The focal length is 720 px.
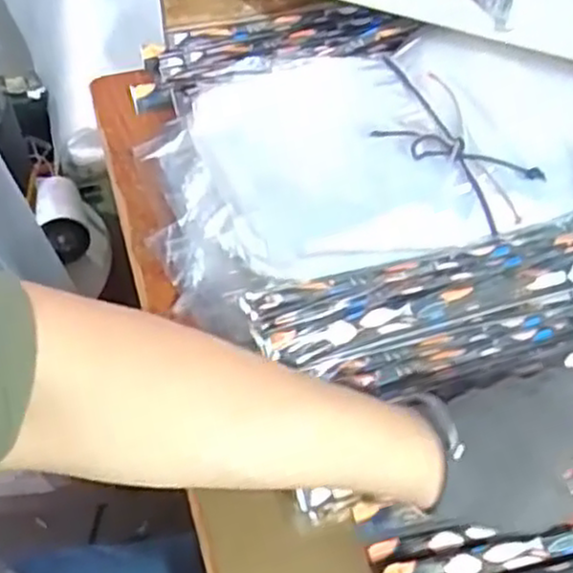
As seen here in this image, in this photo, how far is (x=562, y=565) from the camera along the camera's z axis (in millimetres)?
418

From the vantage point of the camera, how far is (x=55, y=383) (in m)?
0.27

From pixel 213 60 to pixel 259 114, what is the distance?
0.10 m

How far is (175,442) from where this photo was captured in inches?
12.10

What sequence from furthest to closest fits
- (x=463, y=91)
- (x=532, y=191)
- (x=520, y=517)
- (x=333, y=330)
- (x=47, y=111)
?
1. (x=47, y=111)
2. (x=463, y=91)
3. (x=532, y=191)
4. (x=333, y=330)
5. (x=520, y=517)

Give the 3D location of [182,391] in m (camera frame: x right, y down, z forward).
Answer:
(-0.043, 0.043, 0.295)

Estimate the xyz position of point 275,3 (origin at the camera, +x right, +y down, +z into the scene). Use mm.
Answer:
(-9, -246, 631)

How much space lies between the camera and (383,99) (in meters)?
0.54

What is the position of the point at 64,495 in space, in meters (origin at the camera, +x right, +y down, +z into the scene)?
(-0.283, 0.266, 0.921)

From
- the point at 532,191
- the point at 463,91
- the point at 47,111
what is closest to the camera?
the point at 532,191

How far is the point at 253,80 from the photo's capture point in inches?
21.41

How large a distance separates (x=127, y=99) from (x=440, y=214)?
296 millimetres

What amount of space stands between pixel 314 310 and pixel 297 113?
169 millimetres

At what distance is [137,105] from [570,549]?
473mm

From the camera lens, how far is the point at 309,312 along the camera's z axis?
0.45 meters

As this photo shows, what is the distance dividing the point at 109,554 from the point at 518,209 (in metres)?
0.38

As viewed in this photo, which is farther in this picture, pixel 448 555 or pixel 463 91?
pixel 463 91

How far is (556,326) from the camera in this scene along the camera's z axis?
477mm

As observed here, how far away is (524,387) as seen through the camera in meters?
0.40

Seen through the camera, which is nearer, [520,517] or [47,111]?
[520,517]

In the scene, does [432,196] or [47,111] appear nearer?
[432,196]

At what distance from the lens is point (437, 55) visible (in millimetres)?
579

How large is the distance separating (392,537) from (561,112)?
34.5cm
